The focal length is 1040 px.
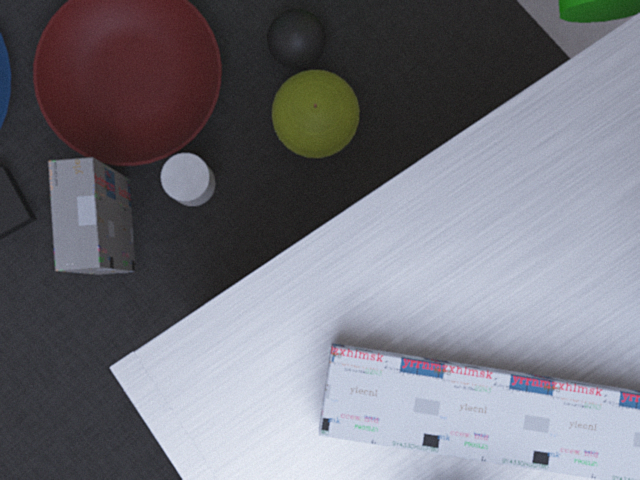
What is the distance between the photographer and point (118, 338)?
100.5 centimetres

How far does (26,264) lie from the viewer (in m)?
1.01

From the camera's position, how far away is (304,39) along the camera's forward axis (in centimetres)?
96.5

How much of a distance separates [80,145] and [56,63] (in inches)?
3.38

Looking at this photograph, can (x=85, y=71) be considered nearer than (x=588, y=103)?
No

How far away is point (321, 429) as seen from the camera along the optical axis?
54.5cm

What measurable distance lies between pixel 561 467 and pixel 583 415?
3.0cm

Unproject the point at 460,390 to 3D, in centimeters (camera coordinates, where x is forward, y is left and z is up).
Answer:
(54.6, -7.4, -7.9)

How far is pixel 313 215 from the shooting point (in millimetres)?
1011

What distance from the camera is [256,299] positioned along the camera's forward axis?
585 mm

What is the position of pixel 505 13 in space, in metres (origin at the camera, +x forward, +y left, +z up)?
(1.021, -0.183, 0.223)

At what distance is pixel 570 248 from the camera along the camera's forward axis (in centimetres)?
58.7

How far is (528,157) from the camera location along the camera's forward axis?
589 mm

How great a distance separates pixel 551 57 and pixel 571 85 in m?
0.45

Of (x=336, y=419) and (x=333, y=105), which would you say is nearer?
(x=336, y=419)

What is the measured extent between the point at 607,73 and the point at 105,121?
1.843 ft

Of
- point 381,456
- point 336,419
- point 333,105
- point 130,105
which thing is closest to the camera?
point 336,419
